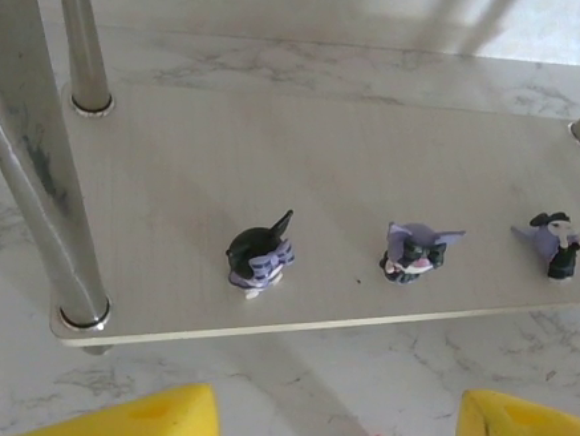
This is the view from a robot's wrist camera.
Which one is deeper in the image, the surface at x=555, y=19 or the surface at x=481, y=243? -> surface at x=555, y=19
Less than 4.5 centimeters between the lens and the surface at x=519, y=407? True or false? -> false
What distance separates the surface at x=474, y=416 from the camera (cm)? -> 8.0
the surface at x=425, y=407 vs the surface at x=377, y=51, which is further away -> surface at x=377, y=51
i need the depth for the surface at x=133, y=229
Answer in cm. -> 35.6
